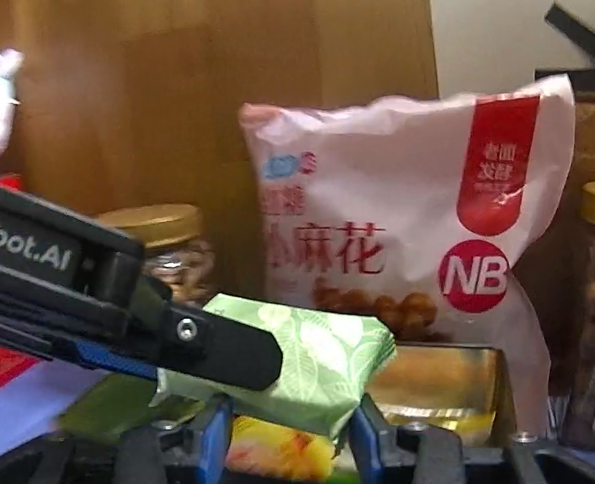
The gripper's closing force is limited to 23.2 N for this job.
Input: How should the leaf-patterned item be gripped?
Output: gently, without crushing it
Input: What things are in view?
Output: A robot gripper, a green leaf-printed packet, a pink snack bag, a gold metal tin and a jar with a gold lid are in view.
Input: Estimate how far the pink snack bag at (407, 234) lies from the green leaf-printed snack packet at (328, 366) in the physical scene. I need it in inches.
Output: about 7.0 inches
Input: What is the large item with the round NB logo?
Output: a pink snack bag
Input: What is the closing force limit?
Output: 23.2 N
